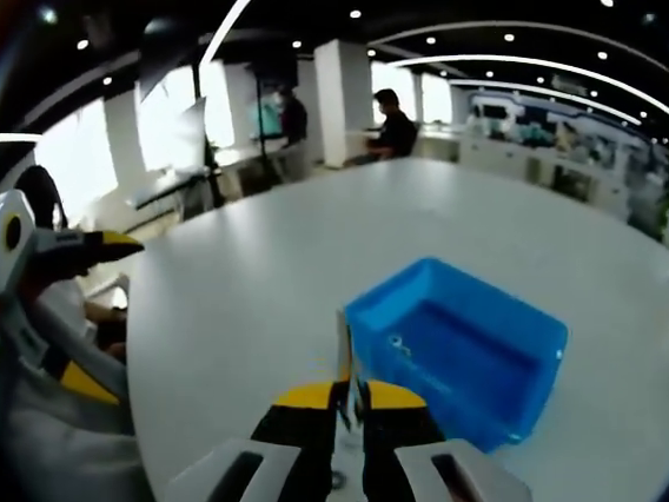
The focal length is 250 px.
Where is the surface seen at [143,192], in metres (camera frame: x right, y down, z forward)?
(-0.662, -0.205, 0.659)

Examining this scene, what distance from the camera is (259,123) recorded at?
61.29 inches

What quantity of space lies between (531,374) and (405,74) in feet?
18.852

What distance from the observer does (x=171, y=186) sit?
0.606 meters

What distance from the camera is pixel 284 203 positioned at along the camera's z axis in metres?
0.635

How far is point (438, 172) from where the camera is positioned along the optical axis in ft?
2.690

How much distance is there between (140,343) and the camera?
24.1cm

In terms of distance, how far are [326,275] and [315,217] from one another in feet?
0.713

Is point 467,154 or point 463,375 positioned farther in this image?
point 467,154

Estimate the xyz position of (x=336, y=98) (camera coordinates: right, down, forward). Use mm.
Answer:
(-3, -2305, 3274)

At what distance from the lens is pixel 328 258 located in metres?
0.376

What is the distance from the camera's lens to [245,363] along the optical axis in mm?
220

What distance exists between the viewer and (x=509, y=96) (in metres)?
3.526

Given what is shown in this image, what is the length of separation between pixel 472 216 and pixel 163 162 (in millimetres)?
4257

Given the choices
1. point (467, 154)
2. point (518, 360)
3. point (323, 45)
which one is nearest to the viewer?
point (518, 360)

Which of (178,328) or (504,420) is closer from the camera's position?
(504,420)

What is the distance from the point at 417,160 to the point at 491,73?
518.1 centimetres

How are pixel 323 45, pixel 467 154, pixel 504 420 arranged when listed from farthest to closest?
pixel 323 45, pixel 467 154, pixel 504 420

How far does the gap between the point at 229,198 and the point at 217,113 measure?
202.6 centimetres

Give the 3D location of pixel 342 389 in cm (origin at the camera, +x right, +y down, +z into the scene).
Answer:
(0.2, 5.6, 9.0)

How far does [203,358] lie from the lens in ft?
0.741

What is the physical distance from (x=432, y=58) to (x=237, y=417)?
5.325 m

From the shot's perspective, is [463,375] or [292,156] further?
[292,156]
